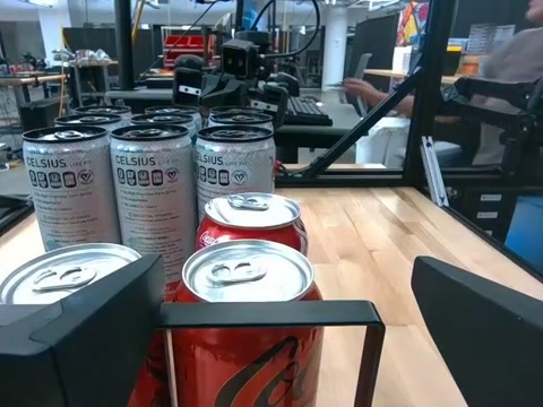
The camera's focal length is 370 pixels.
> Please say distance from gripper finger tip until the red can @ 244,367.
1.8 inches
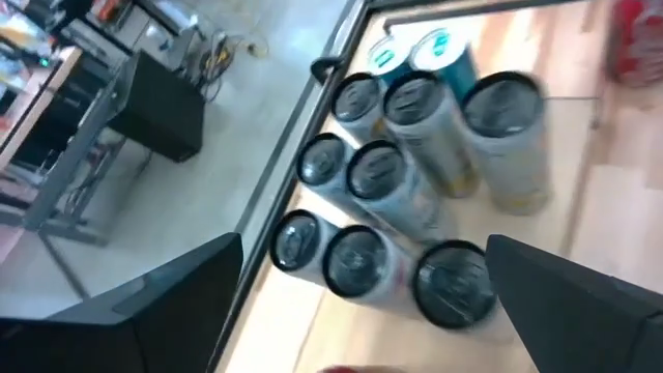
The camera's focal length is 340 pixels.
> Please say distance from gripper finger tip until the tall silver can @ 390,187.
5.8 inches
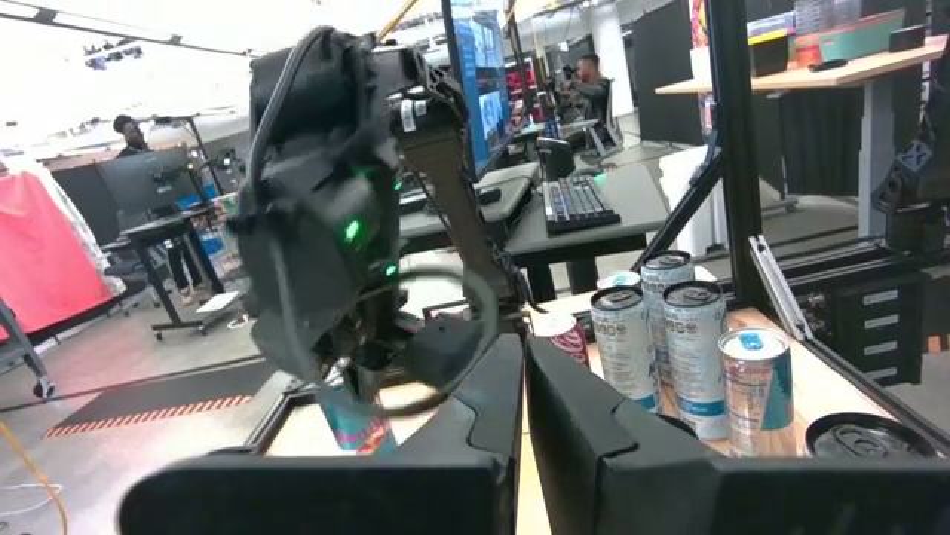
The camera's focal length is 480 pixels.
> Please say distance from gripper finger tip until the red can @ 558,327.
17.0 inches
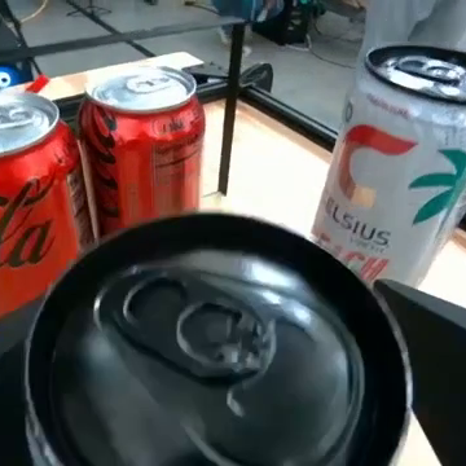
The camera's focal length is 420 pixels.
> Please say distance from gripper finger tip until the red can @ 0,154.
4.3 inches
